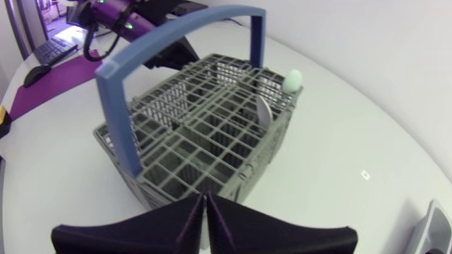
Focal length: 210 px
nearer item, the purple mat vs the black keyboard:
the purple mat
